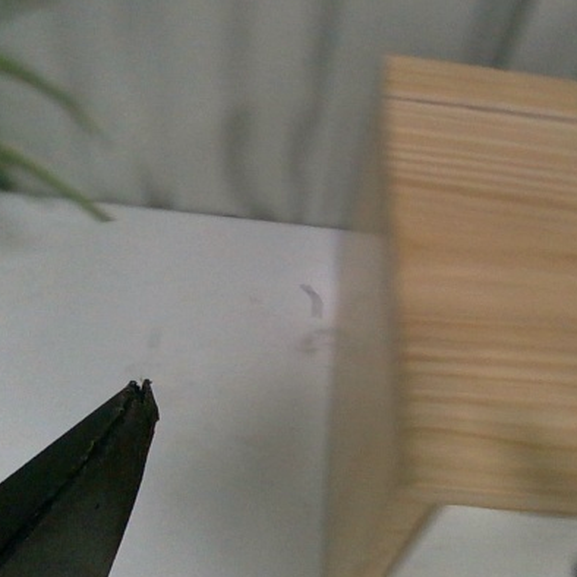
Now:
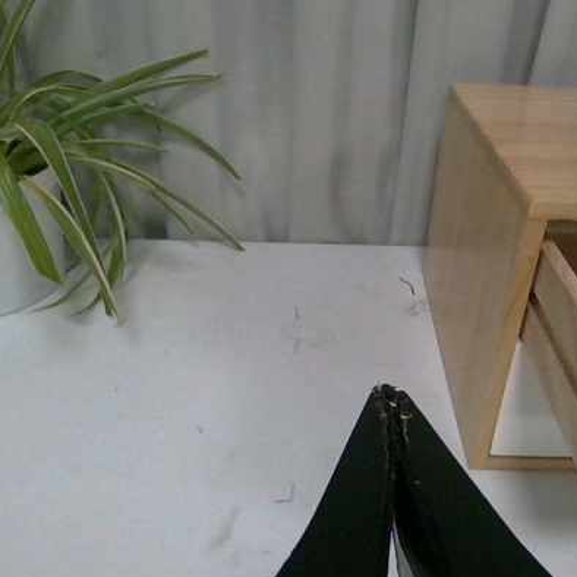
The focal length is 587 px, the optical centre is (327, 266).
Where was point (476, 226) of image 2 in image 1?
[365, 348]
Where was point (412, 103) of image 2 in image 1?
[337, 61]
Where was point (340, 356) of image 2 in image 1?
[194, 421]
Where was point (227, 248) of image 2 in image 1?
[87, 217]
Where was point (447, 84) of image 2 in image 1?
[390, 41]
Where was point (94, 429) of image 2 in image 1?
out of view
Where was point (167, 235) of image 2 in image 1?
[14, 186]
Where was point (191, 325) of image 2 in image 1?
[3, 353]
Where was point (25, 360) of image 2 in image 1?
out of view
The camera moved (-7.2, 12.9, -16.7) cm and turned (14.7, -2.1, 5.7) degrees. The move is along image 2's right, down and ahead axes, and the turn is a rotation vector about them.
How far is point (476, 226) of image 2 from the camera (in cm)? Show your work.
Match in image 1: (365, 348)
Lens distortion: small
Without the rotation = (365, 348) rotated by (-14.7, 2.1, -5.7) degrees = (407, 506)
Disparity in y = 506 − 226 = 280 px
Pixels from centre = 506 − 266 = 240 px
Depth = (focal length × move down − pixels from centre × move ahead) ÷ disparity = (587 × 12.9 − 240 × (-16.7)) ÷ 280 = (7572.3 − (-4008)) ÷ 280 = 11580.3 ÷ 280 = 41.4 cm
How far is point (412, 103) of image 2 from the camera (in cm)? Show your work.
Match in image 1: (337, 61)
Lens distortion: small
Without the rotation = (337, 61) rotated by (-14.7, 2.1, -5.7) degrees = (345, 218)
Disparity in y = 218 − 103 = 115 px
Pixels from centre = 218 − 266 = -48 px
Depth = (focal length × move down − pixels from centre × move ahead) ÷ disparity = (587 × 12.9 − (-48) × (-16.7)) ÷ 115 = (7572.3 − 801.6) ÷ 115 = 6770.7 ÷ 115 = 58.9 cm
